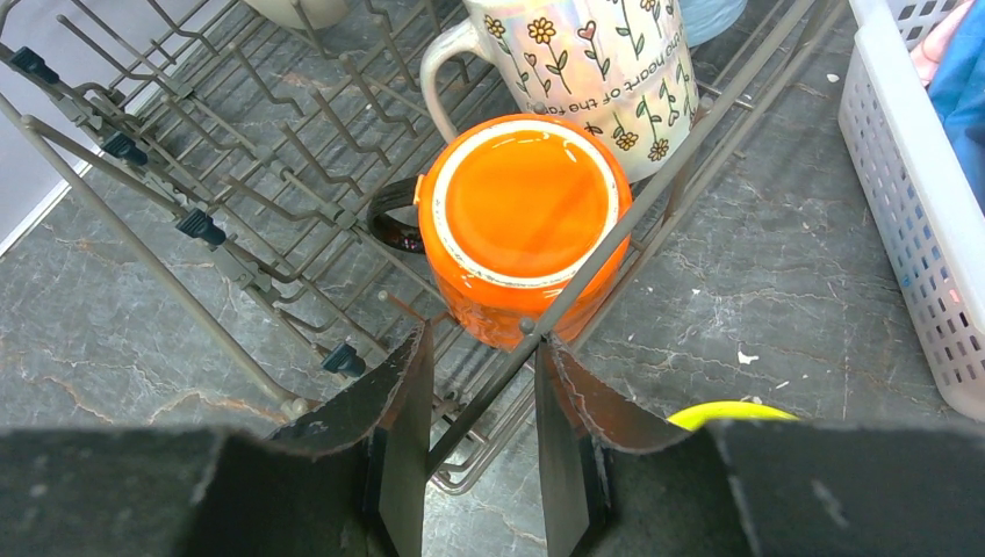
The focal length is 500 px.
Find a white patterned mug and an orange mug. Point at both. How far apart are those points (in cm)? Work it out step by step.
White patterned mug: at (589, 57), depth ≈ 21.0 cm
Orange mug: at (522, 197), depth ≈ 20.0 cm
Gap across the image ≈ 6.8 cm
Depth gap = 21.0 − 20.0 = 1.0 cm
Total distance = √(gap across the image² + depth gap²) = √(6.8² + 1.0²) = 6.9 cm
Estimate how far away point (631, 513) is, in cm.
5.3
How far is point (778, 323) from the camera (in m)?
0.283
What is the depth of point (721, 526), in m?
0.034
